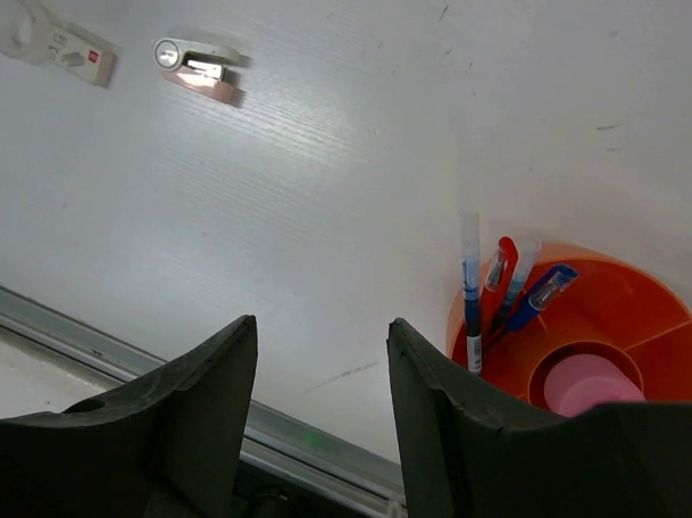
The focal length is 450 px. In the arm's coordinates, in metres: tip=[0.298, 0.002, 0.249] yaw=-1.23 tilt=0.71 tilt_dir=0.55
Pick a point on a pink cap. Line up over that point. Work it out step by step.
Pink cap: pixel (584, 381)
Going straight down, the gripper lands at: (382, 242)
Offset right in the image ≈ 0.115 m
Offset up in the image ≈ -0.049 m
Image right, in the arm's axes = (cos(yaw), sin(yaw)) = (cos(-1.23), sin(-1.23)) = (0.334, -0.942)
Image up, in the arm's axes = (-sin(yaw), cos(yaw)) = (0.942, 0.334)
Move = offset right × image right + offset up × image up = 0.115 × (0.334, -0.942) + (-0.049) × (0.942, 0.334) = (-0.008, -0.125) m
New position = tip + move = (0.298, 0.002) + (-0.008, -0.125) = (0.290, -0.123) m
Length of the move = √((-0.008)² + (-0.125)²) = 0.125 m
Lined up before moving (within 0.02 m)? 0.125 ≥ 0.02, so no
